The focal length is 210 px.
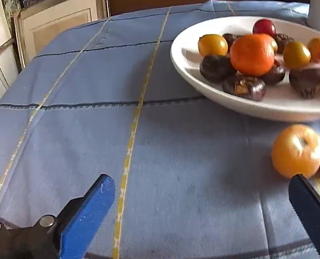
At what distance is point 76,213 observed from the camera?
3.24 inches

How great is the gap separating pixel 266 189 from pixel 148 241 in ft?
0.310

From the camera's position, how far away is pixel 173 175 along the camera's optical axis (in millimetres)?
169

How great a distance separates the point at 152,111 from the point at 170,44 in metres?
0.166

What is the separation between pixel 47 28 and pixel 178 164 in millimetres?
1225

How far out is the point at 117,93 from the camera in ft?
0.853

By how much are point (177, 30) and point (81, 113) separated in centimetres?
25.1

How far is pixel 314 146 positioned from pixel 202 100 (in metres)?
0.127

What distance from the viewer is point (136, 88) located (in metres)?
0.261

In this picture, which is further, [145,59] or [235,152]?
[145,59]

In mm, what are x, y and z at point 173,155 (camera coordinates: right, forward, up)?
(12, 183, -22)

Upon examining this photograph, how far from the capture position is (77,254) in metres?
0.074

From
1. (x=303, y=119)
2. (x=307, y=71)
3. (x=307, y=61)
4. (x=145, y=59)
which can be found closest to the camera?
(x=303, y=119)

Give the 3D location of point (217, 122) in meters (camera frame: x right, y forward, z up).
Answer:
(0.055, 0.199, 0.006)

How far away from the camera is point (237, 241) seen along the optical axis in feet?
0.402

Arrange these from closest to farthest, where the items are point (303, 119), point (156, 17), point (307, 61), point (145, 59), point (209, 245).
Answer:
1. point (209, 245)
2. point (303, 119)
3. point (307, 61)
4. point (145, 59)
5. point (156, 17)

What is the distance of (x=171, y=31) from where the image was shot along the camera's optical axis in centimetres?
37.6

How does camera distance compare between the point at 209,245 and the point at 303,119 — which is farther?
the point at 303,119

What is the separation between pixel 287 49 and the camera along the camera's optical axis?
0.215 metres

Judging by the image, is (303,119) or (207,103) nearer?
(303,119)

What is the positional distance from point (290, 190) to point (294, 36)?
0.301 m

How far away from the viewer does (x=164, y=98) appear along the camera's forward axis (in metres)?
0.238

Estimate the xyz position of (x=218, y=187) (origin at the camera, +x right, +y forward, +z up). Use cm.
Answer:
(4.3, 15.4, -4.5)
